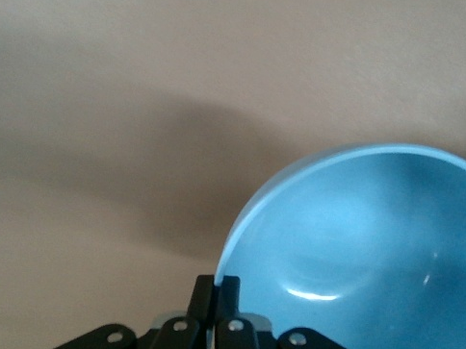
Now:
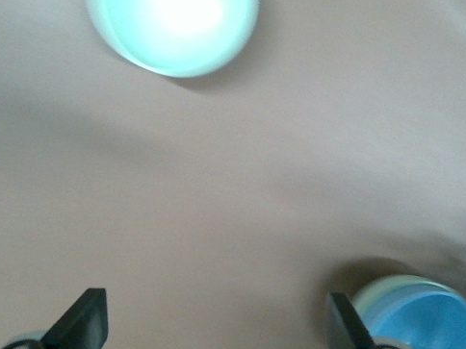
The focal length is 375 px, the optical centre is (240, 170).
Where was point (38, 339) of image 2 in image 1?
on the gripper
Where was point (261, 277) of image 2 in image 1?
hidden
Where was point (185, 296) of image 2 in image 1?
[155, 245]
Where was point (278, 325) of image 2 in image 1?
hidden
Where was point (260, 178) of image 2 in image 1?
[226, 74]
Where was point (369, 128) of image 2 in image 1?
out of view
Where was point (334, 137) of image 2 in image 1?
[319, 3]
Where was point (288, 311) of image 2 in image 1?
hidden
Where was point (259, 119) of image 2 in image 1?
out of view
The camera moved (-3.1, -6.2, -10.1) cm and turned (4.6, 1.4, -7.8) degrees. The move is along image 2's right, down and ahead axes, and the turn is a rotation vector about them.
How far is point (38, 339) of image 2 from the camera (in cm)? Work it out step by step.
Match in image 1: it moves with the camera, so can't triangulate
Estimated depth ≈ 11.1 cm
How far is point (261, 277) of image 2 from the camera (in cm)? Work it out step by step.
Match in image 1: hidden, so can't triangulate
Estimated depth ≈ 42.4 cm
